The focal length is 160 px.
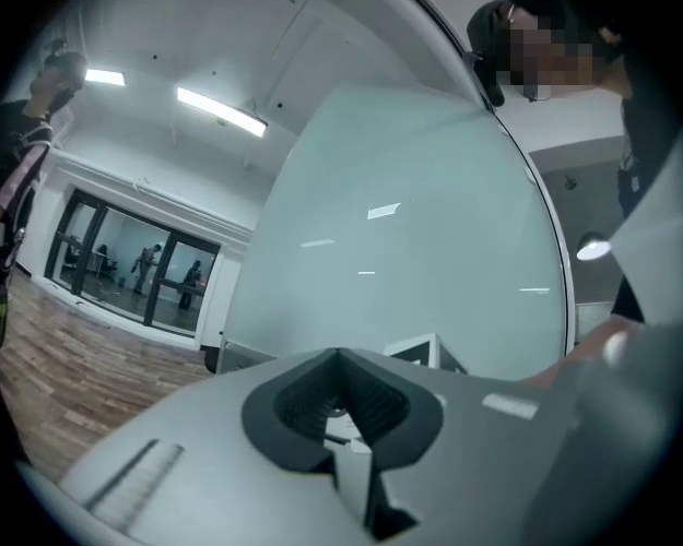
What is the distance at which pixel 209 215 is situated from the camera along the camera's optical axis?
200.6cm

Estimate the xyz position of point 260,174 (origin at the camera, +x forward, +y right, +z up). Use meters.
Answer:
(2.706, -1.564, 1.919)

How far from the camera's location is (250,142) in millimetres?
2054

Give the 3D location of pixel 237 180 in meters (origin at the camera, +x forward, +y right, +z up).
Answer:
(2.405, -1.846, 1.645)

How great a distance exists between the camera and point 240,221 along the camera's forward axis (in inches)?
95.58

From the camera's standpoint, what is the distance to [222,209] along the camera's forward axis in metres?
2.228

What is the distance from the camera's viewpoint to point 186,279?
2.122 meters

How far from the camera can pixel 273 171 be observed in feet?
8.875

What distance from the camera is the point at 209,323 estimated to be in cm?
209.0

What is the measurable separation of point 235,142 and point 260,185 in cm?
89.3

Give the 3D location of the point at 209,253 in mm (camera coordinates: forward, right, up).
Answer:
(2376, -2280, 325)

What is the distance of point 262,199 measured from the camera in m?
2.724

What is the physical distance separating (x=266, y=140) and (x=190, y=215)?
166.6 cm

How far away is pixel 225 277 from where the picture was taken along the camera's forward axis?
2.342 m
